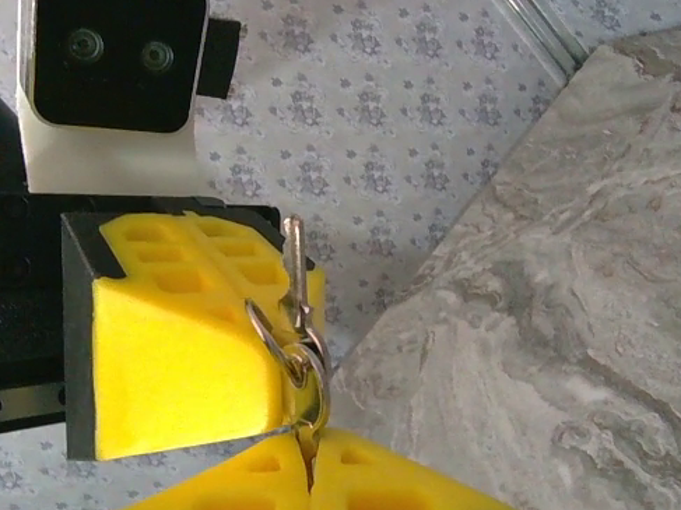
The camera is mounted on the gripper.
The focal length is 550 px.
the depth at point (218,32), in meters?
Depth: 0.154 m.

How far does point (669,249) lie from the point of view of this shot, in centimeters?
That's 43.9 cm.

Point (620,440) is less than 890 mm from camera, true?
Yes

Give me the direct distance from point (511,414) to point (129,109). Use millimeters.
Roughly 397 mm in a straight line.

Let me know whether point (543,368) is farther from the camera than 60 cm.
No

